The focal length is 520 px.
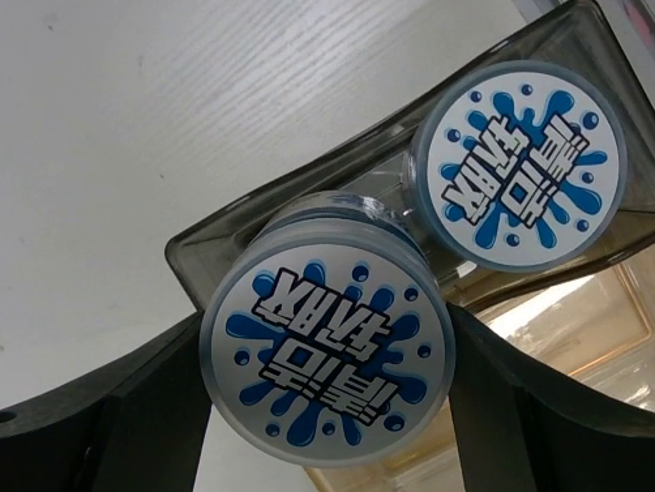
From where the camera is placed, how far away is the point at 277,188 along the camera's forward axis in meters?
0.178

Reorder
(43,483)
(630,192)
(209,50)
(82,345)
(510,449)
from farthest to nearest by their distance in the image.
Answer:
(82,345) > (209,50) > (630,192) > (510,449) > (43,483)

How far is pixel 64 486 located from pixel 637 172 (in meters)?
0.168

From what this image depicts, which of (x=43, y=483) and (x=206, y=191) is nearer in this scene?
(x=43, y=483)

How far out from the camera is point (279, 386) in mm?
128

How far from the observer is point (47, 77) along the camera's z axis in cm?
22.9

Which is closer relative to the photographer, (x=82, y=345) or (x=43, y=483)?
(x=43, y=483)

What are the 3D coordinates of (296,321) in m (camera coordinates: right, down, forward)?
(-0.007, 0.018, 0.124)

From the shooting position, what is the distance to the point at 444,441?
9.75 inches

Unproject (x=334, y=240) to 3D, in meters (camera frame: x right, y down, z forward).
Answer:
(0.002, -0.001, 0.120)

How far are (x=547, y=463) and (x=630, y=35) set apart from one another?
239 mm

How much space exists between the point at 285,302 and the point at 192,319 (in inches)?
1.14

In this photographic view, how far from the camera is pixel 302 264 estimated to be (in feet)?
0.396

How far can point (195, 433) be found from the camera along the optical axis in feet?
0.400

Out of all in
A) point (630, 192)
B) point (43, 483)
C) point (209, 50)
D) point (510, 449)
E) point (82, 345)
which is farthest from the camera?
point (82, 345)

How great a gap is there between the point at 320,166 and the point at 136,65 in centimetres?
10.5

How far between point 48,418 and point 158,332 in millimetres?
177

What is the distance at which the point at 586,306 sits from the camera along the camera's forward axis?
231 millimetres

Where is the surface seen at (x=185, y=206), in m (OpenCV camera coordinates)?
(-0.064, -0.018, 0.236)

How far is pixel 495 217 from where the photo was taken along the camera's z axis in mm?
153

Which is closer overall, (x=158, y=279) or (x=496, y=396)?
(x=496, y=396)

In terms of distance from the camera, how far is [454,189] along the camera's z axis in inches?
6.01
